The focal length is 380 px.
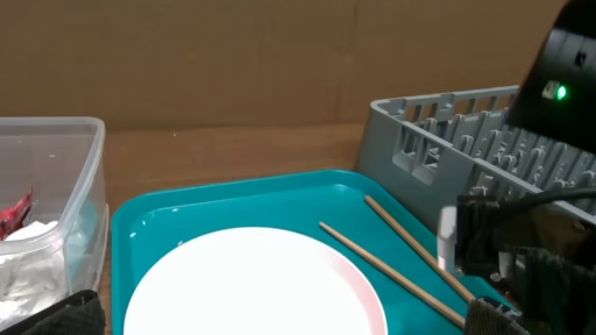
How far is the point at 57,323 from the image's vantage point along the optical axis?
2.93 inches

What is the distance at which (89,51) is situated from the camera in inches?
20.11

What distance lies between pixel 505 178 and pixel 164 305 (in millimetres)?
304

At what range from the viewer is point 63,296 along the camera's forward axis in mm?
234

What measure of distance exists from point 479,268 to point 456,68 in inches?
22.63

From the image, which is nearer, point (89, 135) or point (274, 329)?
point (274, 329)

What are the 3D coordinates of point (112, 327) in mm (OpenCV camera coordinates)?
(-137, 118, 270)

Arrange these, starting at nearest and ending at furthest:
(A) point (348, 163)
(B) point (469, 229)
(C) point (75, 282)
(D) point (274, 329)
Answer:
(B) point (469, 229), (C) point (75, 282), (D) point (274, 329), (A) point (348, 163)

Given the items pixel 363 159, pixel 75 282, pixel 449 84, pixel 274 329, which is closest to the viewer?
pixel 75 282

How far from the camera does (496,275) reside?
8.28 inches

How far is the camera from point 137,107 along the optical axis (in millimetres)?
565

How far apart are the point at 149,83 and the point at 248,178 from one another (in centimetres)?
22.0

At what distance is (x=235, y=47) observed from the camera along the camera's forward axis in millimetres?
565

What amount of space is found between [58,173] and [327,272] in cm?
26.7

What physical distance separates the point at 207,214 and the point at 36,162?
0.548 ft

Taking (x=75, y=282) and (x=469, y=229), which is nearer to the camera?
(x=469, y=229)

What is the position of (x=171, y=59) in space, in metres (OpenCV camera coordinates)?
(-0.184, -0.156, 0.547)

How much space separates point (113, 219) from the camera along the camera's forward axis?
35.7 cm

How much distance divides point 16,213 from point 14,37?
292 mm

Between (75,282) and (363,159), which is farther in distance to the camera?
(363,159)

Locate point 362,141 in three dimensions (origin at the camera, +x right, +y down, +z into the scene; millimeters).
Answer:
(83, -33, 490)

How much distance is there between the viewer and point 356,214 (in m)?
0.433

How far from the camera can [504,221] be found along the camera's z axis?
0.695 ft
